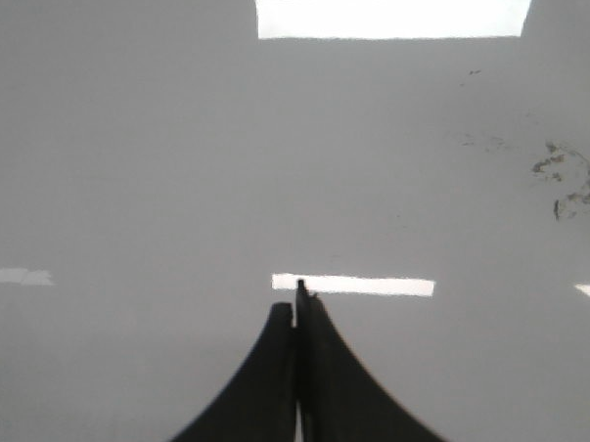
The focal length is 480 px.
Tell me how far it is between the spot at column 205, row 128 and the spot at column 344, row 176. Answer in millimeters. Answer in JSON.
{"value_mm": 112}

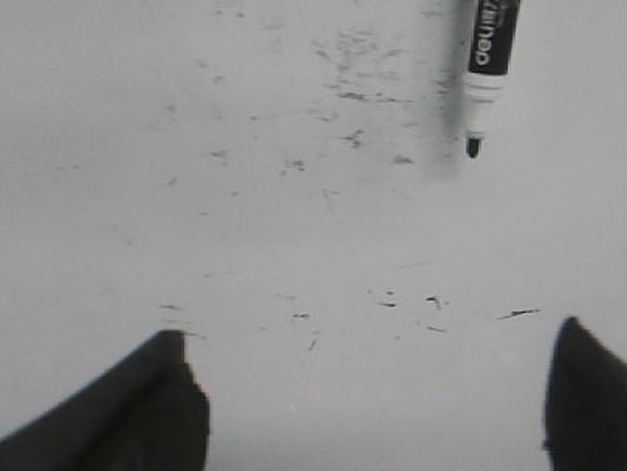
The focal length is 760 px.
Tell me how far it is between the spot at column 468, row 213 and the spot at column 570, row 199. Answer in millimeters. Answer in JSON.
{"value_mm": 39}

